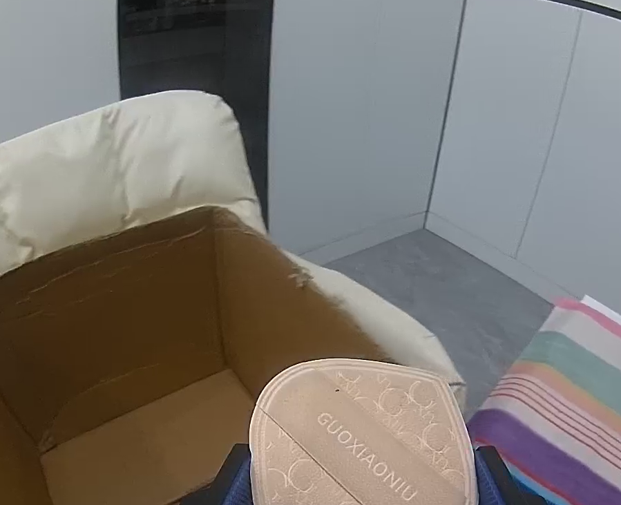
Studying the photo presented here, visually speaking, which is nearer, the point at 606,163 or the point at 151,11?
the point at 151,11

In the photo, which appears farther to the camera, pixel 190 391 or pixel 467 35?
pixel 467 35

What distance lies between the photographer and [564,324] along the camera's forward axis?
0.533m

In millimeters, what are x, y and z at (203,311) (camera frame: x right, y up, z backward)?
(-114, -60, -441)

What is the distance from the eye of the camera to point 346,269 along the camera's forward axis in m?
1.424

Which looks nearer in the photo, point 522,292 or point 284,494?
point 284,494

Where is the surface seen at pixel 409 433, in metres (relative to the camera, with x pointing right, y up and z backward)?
(0.026, -0.048, -0.104)

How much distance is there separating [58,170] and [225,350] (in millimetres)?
313

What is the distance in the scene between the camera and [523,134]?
1261 millimetres

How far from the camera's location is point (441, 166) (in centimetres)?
158.7

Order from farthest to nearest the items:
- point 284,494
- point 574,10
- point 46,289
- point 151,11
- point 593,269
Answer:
point 593,269 > point 574,10 > point 151,11 > point 46,289 > point 284,494

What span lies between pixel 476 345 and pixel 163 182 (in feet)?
3.076

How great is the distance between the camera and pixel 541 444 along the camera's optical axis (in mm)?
360

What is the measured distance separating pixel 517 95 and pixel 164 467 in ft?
4.615

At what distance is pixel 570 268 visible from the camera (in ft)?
4.116

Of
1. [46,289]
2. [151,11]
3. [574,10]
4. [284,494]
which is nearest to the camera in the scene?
[284,494]

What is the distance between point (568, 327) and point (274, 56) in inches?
36.31

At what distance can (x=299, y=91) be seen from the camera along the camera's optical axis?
1.120 metres

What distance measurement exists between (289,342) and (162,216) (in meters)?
0.298

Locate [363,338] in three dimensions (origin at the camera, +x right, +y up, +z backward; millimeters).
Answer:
(32, -52, -252)

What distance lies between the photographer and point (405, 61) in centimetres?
125.1

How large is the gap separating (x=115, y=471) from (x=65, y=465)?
0.063 m

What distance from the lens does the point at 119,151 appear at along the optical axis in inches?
20.07
